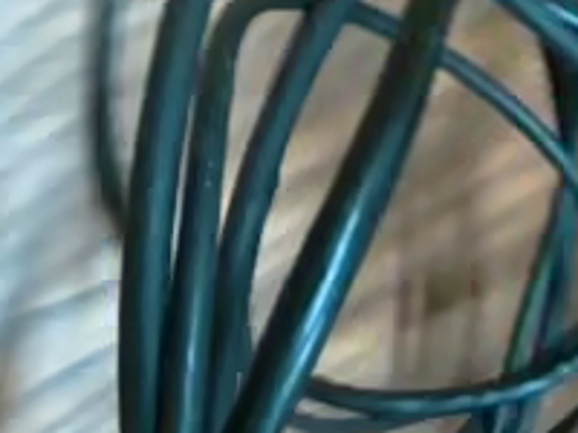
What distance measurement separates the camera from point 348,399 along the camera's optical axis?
0.657 ft

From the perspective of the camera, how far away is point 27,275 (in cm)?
18.2

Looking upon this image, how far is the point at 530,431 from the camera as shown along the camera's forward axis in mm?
227

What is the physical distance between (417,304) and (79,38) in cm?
9.7

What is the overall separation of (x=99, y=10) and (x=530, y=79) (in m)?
0.11

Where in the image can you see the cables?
(192, 304)

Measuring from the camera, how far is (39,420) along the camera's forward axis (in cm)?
18.0

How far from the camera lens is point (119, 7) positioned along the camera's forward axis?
0.641 feet

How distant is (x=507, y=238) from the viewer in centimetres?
23.3

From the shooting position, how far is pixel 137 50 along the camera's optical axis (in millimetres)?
196

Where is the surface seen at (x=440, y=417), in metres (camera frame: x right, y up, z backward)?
(0.033, -0.044, -0.208)

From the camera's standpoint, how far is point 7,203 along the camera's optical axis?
181mm

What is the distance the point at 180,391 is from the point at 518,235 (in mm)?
159

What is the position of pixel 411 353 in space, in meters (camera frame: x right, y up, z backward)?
(0.028, -0.032, -0.218)
